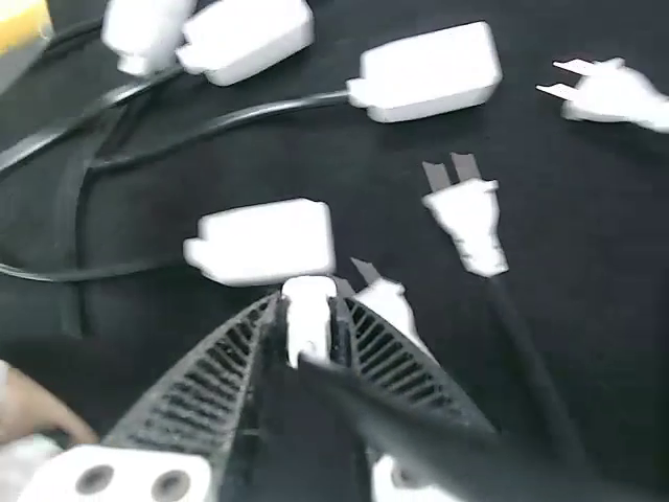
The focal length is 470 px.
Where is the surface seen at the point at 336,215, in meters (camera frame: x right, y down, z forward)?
(0.003, -0.013, 0.213)

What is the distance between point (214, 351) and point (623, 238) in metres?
0.179

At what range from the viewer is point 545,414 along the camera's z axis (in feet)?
0.628

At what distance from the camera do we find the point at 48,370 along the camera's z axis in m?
0.212

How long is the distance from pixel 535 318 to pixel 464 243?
42 millimetres

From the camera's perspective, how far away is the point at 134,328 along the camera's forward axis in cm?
21.2

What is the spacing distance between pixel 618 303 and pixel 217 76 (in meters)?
0.200

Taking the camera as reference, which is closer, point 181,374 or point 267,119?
point 181,374

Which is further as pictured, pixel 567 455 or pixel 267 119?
pixel 267 119

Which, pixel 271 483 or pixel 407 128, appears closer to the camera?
pixel 271 483

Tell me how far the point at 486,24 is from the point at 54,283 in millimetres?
234

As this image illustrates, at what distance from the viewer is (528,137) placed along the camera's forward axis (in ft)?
0.694

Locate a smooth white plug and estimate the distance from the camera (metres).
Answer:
(310, 323), 0.119 metres

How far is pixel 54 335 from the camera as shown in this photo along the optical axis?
0.215 metres

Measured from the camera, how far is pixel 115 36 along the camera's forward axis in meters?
0.212

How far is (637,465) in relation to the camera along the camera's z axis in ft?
0.607

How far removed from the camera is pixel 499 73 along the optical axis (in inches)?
8.57

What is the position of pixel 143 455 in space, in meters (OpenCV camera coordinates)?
(-0.029, 0.033, 0.075)
